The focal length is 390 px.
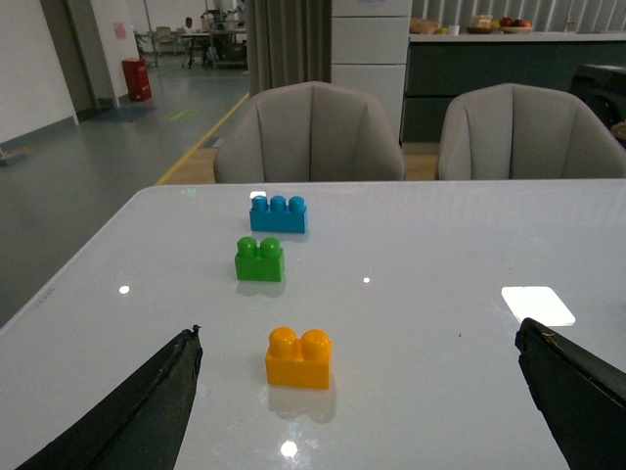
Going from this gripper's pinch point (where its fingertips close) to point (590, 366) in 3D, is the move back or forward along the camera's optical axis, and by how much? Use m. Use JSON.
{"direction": "back", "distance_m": 0.024}

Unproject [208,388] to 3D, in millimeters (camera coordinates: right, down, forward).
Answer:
(-107, 151, 400)

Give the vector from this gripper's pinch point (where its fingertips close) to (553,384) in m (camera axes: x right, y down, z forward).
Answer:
(0.044, 0.010, -0.016)

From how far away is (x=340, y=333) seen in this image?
0.47m

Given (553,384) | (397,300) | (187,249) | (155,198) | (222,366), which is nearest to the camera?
(553,384)

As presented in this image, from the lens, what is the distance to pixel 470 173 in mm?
1053

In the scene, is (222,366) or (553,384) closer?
(553,384)

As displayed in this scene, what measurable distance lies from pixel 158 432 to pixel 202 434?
319 millimetres

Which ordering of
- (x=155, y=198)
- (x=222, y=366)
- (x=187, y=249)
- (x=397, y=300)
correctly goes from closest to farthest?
(x=222, y=366), (x=397, y=300), (x=187, y=249), (x=155, y=198)

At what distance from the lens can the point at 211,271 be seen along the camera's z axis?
58.3cm

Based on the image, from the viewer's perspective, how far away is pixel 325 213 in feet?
2.45

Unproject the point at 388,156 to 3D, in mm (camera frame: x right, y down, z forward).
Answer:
(191, -213, 982)

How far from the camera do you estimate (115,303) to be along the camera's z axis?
1.728ft

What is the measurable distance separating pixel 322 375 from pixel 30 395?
1.000 ft

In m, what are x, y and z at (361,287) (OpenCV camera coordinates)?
(0.067, 0.065, 0.544)

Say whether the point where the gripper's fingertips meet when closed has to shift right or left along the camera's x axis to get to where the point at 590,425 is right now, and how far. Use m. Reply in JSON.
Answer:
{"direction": "right", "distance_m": 0.046}

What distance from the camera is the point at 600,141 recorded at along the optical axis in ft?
3.28

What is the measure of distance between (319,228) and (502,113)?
68.0 centimetres

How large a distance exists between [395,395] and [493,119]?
0.89 m

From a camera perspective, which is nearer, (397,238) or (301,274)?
(301,274)

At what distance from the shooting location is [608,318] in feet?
1.57

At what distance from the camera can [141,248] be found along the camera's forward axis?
649 millimetres

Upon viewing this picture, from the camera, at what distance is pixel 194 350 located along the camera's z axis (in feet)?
0.32

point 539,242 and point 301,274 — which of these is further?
point 539,242

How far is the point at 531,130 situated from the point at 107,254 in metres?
1.06

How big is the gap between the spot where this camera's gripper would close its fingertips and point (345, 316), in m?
0.40

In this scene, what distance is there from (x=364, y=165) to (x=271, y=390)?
732mm
